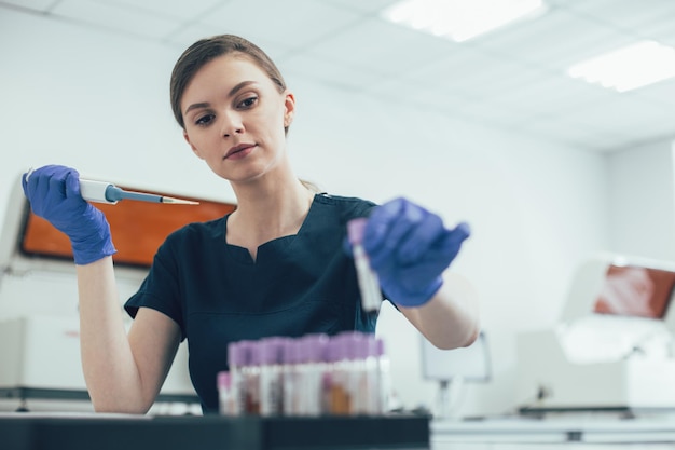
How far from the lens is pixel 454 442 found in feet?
9.30

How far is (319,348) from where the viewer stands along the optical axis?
75cm

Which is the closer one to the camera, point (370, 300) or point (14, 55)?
point (370, 300)

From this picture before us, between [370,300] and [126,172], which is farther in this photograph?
[126,172]

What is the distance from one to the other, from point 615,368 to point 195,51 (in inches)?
121

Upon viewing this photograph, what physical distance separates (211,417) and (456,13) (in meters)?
3.34

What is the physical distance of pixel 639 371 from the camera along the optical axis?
383 cm

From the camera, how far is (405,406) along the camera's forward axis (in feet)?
14.8

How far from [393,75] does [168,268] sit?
132 inches

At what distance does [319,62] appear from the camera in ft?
14.2

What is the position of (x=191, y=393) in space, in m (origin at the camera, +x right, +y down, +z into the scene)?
(-0.46, 0.53, 2.60)

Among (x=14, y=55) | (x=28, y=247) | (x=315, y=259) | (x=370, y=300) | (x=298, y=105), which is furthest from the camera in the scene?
(x=298, y=105)

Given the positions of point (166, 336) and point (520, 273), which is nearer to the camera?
point (166, 336)

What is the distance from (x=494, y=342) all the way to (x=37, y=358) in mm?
3224

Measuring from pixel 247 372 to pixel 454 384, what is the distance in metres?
4.16

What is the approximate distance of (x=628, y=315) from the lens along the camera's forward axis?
433 centimetres

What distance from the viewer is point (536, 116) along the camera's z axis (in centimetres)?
520

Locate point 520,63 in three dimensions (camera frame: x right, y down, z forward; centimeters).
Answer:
(96, -85, 436)

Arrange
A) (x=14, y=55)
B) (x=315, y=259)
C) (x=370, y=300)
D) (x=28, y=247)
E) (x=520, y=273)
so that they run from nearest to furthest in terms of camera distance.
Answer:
(x=370, y=300) → (x=315, y=259) → (x=28, y=247) → (x=14, y=55) → (x=520, y=273)

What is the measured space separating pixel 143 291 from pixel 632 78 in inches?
156

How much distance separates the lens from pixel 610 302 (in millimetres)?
4207

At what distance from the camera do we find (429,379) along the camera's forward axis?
13.5 ft

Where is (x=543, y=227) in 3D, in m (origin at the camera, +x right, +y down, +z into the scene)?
(1.36, 0.01, 5.48)
